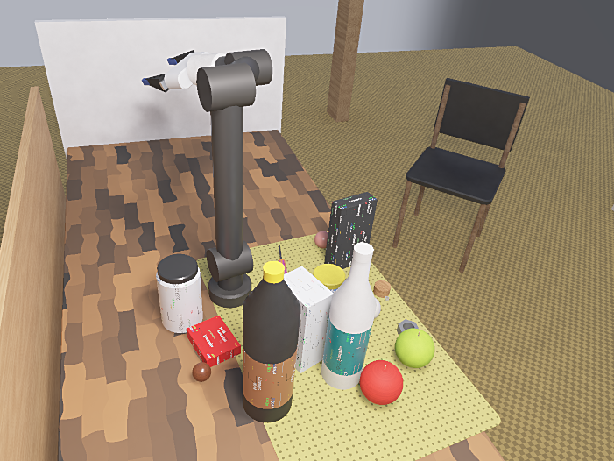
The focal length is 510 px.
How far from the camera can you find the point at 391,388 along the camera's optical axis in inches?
34.30

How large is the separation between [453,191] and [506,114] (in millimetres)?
502

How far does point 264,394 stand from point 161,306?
0.963 feet

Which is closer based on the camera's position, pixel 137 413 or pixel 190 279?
pixel 137 413

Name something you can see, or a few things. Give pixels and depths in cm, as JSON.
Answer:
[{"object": "ball", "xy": [201, 372], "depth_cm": 90.1}, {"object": "cylinder", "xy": [382, 288], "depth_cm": 113.1}, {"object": "box", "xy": [213, 341], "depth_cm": 96.6}, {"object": "jar", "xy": [179, 292], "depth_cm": 93.9}]

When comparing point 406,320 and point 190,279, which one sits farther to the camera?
point 406,320

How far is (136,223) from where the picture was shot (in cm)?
128.9

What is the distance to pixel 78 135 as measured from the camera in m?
1.569

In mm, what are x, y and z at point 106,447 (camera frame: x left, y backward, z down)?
(322, -807, 348)

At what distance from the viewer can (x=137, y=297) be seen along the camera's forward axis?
108.0 centimetres

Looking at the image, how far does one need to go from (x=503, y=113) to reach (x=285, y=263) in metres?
1.881

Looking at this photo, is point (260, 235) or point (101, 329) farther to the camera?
point (260, 235)

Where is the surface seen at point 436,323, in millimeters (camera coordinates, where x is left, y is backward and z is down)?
(-611, -2398, 440)

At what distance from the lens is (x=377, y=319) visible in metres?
1.082

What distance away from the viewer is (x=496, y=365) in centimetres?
222.1

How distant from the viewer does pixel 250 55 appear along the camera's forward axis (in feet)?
3.293

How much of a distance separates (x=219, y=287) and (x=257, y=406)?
305mm

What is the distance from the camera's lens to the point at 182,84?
108.9 cm
